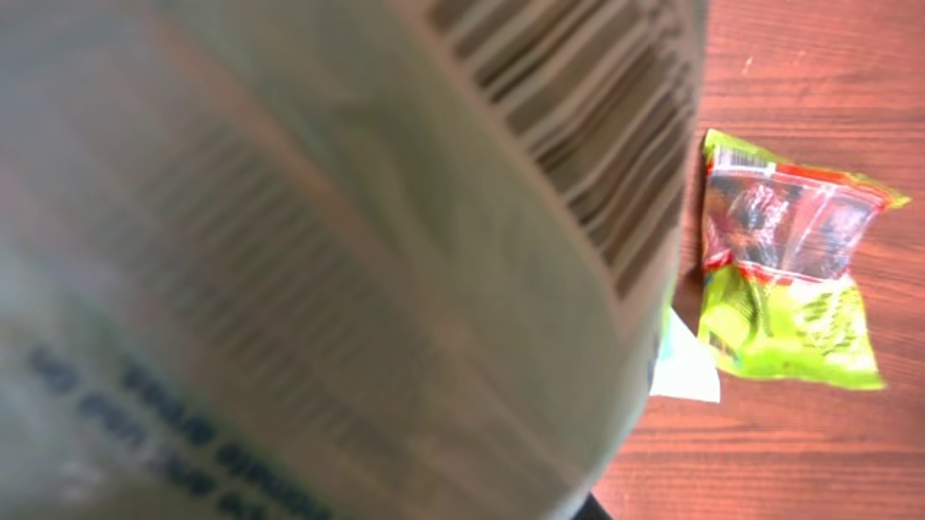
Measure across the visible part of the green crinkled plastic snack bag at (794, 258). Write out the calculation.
Real size ≈ 15.1 cm
Endpoints: (779, 377), (807, 167)
Apparent size = √((807 − 779)² + (377 − 167)²) = 212 px
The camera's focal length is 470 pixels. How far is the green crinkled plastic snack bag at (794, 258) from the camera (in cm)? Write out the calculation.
Distance from the camera = focal length × real size ÷ apparent size = 470 × 15.1 ÷ 212 = 33.5 cm
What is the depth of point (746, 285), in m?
0.327
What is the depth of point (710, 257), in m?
0.346
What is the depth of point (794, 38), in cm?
34.2
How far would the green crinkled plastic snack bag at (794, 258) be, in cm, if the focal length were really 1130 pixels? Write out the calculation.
Distance from the camera = focal length × real size ÷ apparent size = 1130 × 15.1 ÷ 212 = 80.5 cm
